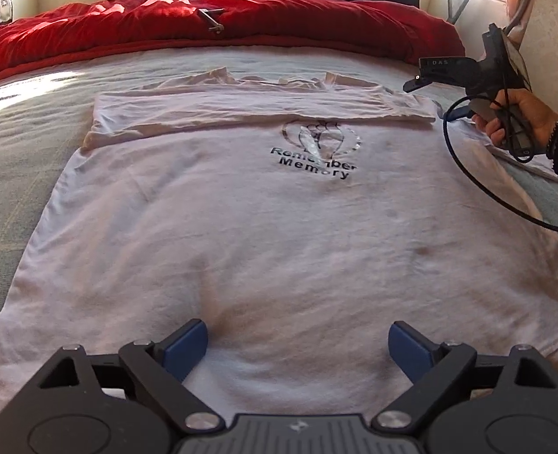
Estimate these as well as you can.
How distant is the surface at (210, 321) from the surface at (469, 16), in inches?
Roughly 104.8 inches in a straight line.
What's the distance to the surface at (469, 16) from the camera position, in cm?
Maybe 172.3 centimetres.
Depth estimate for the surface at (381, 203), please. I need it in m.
Roughly 0.245 metres from the viewpoint.
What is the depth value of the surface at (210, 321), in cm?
Estimated at 15.0 centimetres.
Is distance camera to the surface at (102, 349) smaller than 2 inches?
no
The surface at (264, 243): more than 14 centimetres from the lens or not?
yes
